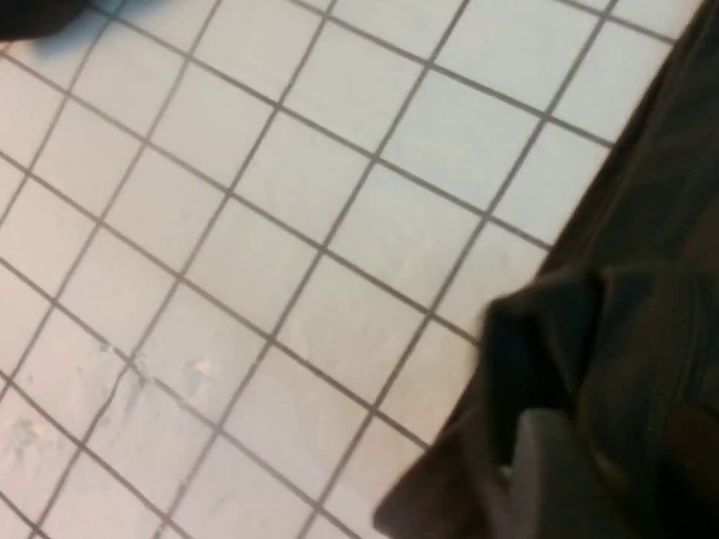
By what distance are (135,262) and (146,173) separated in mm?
42

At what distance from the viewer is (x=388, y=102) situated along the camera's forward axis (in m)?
0.28

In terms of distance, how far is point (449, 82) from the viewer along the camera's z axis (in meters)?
0.27

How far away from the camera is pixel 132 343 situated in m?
0.30

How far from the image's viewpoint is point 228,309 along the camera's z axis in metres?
0.29

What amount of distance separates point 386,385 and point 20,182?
21.2cm

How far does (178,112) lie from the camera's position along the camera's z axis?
311 millimetres

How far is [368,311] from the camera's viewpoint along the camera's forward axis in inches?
10.55

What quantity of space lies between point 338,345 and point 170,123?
0.13 metres

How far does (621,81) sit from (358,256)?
11.7cm

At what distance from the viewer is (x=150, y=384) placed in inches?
11.53

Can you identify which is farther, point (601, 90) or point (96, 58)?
point (96, 58)

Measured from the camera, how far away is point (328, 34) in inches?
11.54

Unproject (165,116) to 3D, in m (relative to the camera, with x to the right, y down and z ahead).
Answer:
(-0.090, -0.071, 0.313)

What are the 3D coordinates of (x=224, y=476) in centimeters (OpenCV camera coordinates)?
(-5.5, 8.4, 27.6)

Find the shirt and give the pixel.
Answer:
[712,225]
